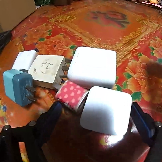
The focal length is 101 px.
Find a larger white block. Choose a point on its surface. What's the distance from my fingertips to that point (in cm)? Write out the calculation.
Where the fingertips would meet: pixel (95, 101), depth ~ 13.1 cm
Larger white block: pixel (92, 67), depth ~ 12.0 cm
Forward = object depth - fingertip depth = 12.0 - 13.1 = -1.1 cm
Right of the fingertips ~ -0.4 cm
Down from the fingertips ~ -4.4 cm
Distance = sqrt(forward**2 + right**2 + down**2) = sqrt((-1.1)**2 + (-0.4)**2 + (-4.4)**2) = 4.6 cm
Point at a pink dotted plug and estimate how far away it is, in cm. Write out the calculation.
Pixel: (72, 95)
Edge pixels: (66, 106), (76, 84)
Apparent size = sqrt((76 - 66)**2 + (106 - 84)**2) = 24 px
True size ~ 2.6 cm
Distance = focal length * true size / apparent size = 101 * 2.6 / 24 = 10.9 cm
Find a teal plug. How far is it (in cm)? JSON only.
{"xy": [17, 87], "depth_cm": 9.7}
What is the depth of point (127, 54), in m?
0.185
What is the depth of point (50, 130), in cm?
7.5
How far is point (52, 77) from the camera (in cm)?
12.0
